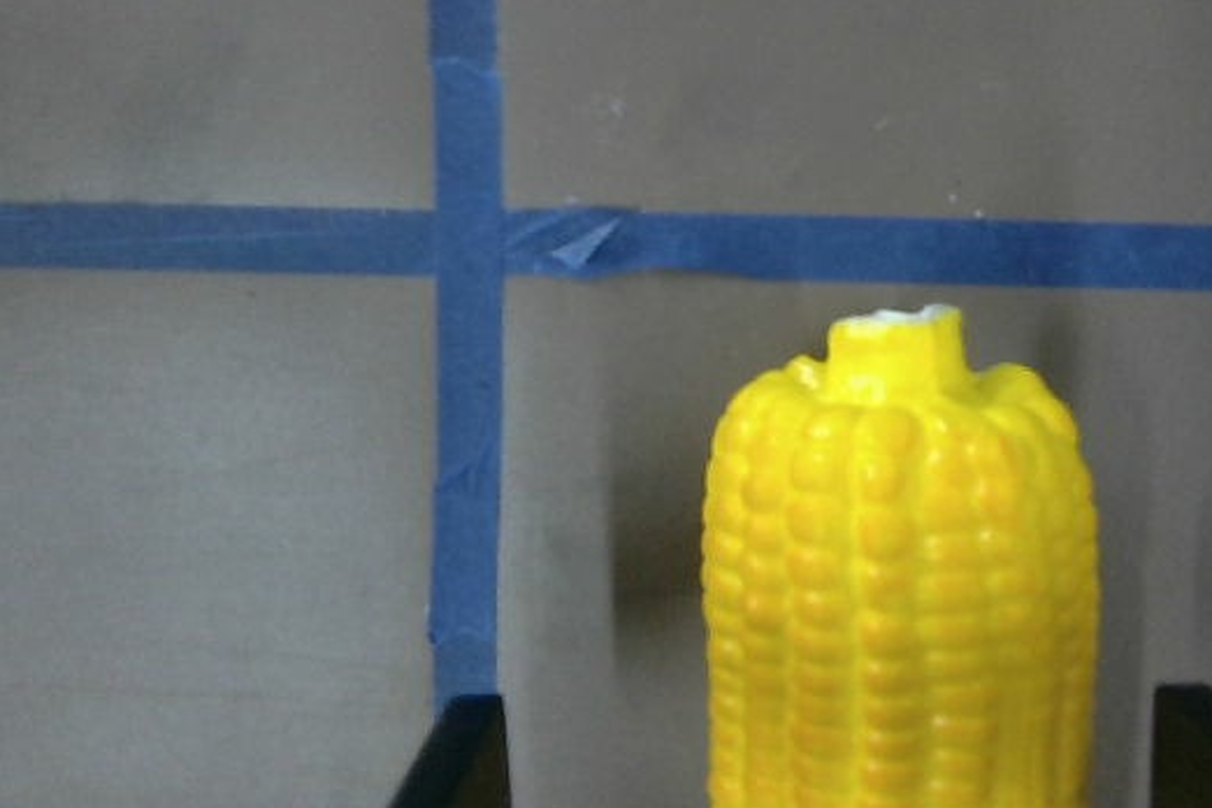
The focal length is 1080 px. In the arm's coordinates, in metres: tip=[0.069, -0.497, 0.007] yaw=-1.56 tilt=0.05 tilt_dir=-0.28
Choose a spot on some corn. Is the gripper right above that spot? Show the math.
Corn: pixel (902, 579)
Going straight down, the gripper lands at: (823, 716)
Gap right in the picture ≈ 0.006 m
Gap up in the picture ≈ 0.030 m
Picture right, in the arm's axes = (cos(yaw), sin(yaw)) = (cos(-1.56), sin(-1.56)) = (0.011, -1.000)
Picture up, in the arm's axes = (-sin(yaw), cos(yaw)) = (1.000, 0.011)
Move = gap right × picture right + gap up × picture up = 0.006 × (0.011, -1.000) + 0.030 × (1.000, 0.011) = (0.030, -0.006) m
New position = tip + move = (0.069, -0.497) + (0.030, -0.006) = (0.099, -0.503) m
Length of the move = √(0.030² + (-0.006)²) = 0.031 m
Lined up (within 0.02 m)? 0.031 ≥ 0.02, so no
